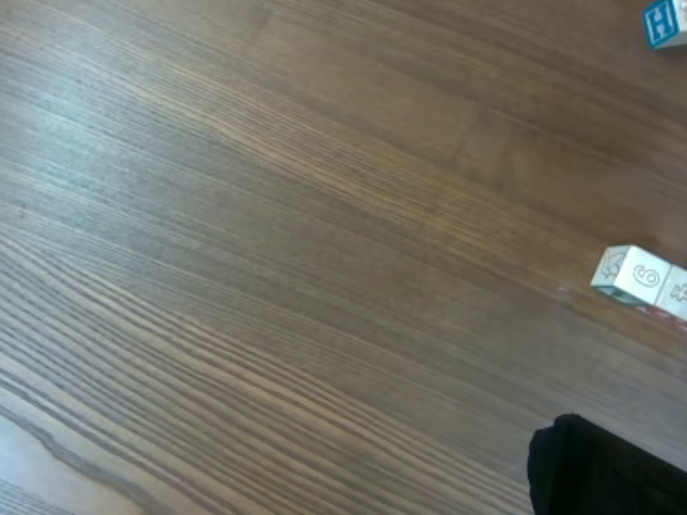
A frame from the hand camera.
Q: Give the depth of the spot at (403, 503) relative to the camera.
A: 0.414 m
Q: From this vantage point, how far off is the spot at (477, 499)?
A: 0.422 m
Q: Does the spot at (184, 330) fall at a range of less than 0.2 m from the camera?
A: No
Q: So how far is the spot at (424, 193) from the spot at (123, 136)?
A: 0.215 m
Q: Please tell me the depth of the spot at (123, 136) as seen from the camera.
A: 0.398 m
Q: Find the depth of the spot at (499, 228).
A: 0.435 m
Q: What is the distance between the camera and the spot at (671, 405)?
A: 0.446 m
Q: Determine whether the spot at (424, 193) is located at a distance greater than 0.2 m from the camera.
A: Yes
